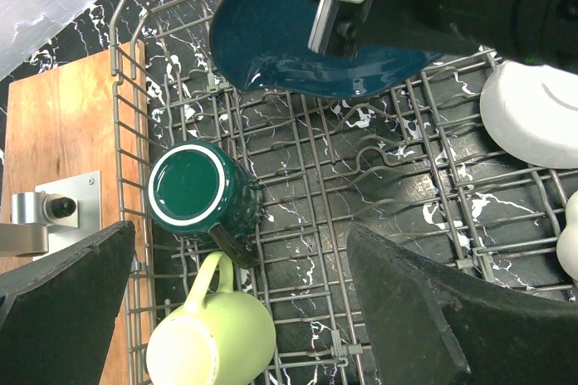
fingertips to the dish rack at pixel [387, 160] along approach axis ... 15.7 cm
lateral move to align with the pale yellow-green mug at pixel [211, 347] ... 2.0 cm to the left
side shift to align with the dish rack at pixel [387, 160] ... 13.8 cm to the right
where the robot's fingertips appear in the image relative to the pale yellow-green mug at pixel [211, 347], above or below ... above
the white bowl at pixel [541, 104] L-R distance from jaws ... 22.1 cm to the right
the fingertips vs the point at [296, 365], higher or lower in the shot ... higher
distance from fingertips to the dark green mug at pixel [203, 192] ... 14.5 cm
